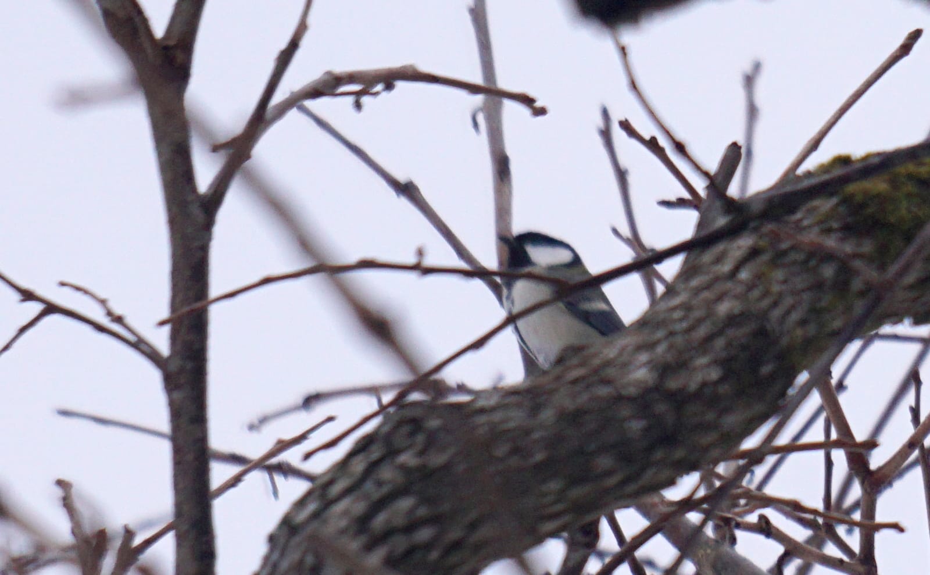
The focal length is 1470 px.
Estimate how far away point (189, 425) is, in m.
0.444
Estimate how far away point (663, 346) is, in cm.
47.1
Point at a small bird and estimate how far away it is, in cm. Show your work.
Position in the image: (559, 314)
Endpoints: (519, 235), (579, 346)
Apparent size = sqrt((579 - 519)^2 + (346 - 235)^2) = 126 px
True size: about 6.2 cm
Depth = focal length * true size / apparent size = 1470 * 6.2 / 126 = 72.3 cm
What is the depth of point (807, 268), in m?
0.484
